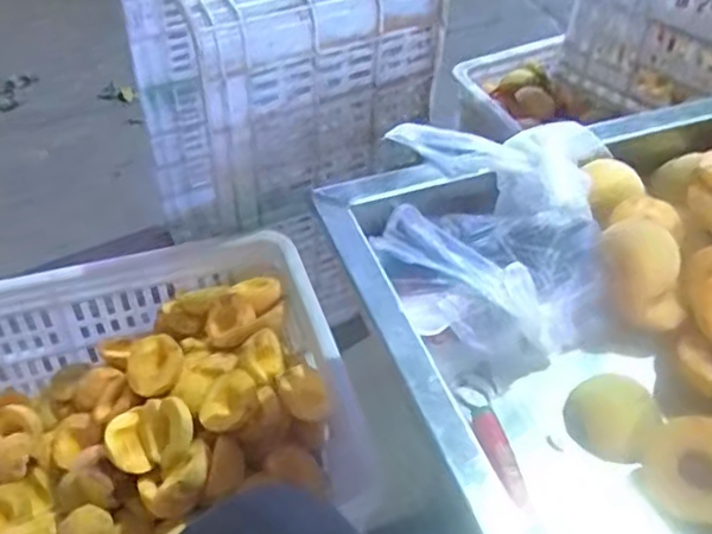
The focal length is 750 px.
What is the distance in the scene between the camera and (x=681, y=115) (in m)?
0.682

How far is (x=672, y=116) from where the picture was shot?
2.235 ft

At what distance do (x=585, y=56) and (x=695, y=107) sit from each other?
0.318 metres

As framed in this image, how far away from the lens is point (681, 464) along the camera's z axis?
47.5 cm

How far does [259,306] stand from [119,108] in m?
0.817

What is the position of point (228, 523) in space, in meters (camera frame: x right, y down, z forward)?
(-0.071, 0.143, 0.410)

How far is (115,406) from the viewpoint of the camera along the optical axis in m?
0.730

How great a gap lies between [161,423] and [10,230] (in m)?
0.675

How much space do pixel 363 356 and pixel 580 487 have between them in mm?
585

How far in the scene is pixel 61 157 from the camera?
1.318m

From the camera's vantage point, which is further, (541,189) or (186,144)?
(186,144)

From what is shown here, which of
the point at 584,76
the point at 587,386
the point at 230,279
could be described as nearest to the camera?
the point at 587,386

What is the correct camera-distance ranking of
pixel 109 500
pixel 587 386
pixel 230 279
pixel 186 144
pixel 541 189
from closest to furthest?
1. pixel 587 386
2. pixel 541 189
3. pixel 109 500
4. pixel 230 279
5. pixel 186 144

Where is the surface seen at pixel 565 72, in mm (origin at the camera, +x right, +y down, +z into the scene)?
(273, -254, 1012)

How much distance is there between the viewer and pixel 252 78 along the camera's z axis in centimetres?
71.6

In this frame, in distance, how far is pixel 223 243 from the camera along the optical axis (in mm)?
810

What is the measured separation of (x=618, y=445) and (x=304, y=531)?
222 millimetres

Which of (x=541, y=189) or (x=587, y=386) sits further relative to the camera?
(x=541, y=189)

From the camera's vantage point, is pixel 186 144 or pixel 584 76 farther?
pixel 186 144

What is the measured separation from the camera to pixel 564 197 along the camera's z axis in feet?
1.944

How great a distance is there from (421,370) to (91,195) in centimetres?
95.3

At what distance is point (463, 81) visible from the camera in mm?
1036

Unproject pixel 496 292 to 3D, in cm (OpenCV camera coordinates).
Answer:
(9.9, 1.8, 54.2)
